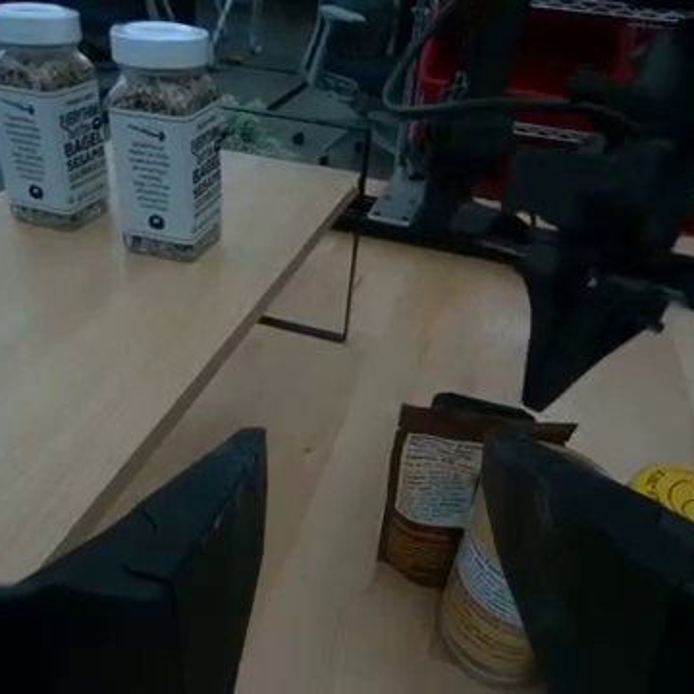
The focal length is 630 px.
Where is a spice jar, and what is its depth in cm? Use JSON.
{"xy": [164, 105], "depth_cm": 28.2}
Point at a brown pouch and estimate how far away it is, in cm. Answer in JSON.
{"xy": [438, 442], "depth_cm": 29.5}
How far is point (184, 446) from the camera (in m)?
0.426
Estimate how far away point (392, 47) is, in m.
2.971
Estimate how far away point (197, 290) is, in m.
0.305
